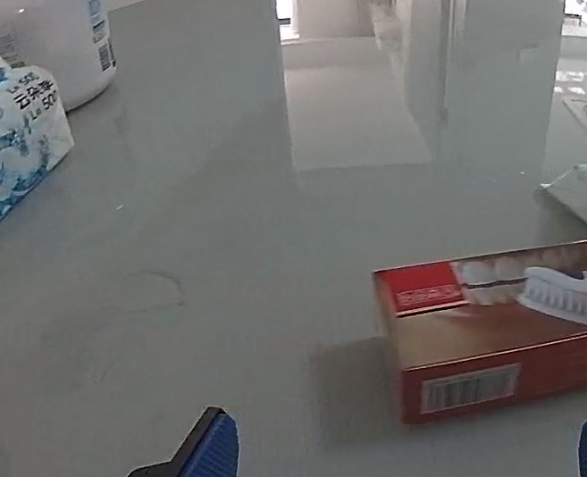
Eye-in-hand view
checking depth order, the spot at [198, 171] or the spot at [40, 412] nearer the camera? the spot at [40, 412]
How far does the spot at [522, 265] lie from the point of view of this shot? around 208 mm
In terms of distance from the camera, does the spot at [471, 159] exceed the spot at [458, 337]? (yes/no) yes
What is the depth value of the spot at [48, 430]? around 217 mm
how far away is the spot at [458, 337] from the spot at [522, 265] around 48 mm
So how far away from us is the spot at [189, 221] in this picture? around 329 mm
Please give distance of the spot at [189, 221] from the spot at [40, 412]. around 147 mm
